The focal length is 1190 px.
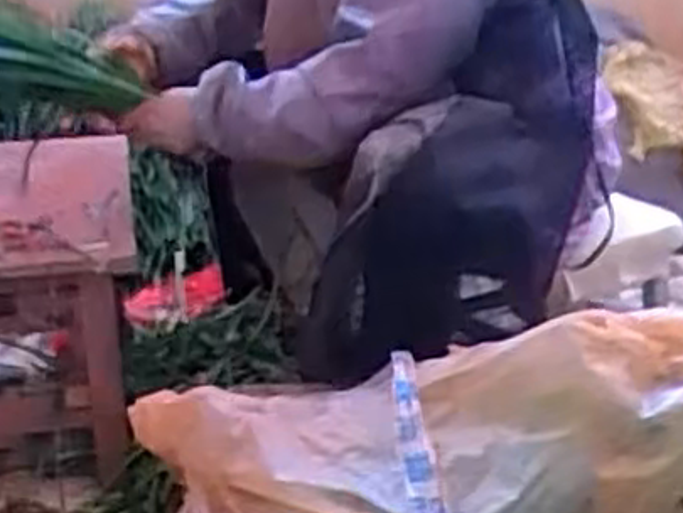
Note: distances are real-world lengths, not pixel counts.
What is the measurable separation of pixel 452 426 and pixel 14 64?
614 millimetres

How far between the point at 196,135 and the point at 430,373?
42.7cm

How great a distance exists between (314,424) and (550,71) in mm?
631

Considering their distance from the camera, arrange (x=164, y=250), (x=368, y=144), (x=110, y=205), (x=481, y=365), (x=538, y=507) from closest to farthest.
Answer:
1. (x=538, y=507)
2. (x=481, y=365)
3. (x=368, y=144)
4. (x=110, y=205)
5. (x=164, y=250)

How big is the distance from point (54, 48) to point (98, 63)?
0.161 feet

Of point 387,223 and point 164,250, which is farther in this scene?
point 164,250

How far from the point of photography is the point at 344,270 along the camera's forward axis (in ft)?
4.413

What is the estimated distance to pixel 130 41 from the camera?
4.541 feet

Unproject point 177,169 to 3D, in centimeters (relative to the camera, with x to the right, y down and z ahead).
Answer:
(-25.5, -13.5, 186.1)

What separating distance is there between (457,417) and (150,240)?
0.997m

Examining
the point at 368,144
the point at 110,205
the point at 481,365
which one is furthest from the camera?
the point at 110,205

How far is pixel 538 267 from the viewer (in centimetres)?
144.2

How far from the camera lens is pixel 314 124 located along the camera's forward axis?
1356 mm

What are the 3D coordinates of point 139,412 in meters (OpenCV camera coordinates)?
(-0.202, 0.156, 1.187)

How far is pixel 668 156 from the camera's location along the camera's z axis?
6.700 ft

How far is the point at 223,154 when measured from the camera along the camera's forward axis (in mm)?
1395

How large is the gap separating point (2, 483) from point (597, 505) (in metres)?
0.778

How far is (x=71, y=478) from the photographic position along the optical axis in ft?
4.714

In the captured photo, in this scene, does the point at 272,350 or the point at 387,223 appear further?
the point at 272,350

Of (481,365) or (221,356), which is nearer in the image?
(481,365)

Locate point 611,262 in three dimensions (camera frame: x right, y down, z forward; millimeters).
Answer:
(335, 7, 1471)

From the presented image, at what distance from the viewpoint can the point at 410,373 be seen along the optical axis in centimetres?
113.8

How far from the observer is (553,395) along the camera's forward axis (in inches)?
41.35
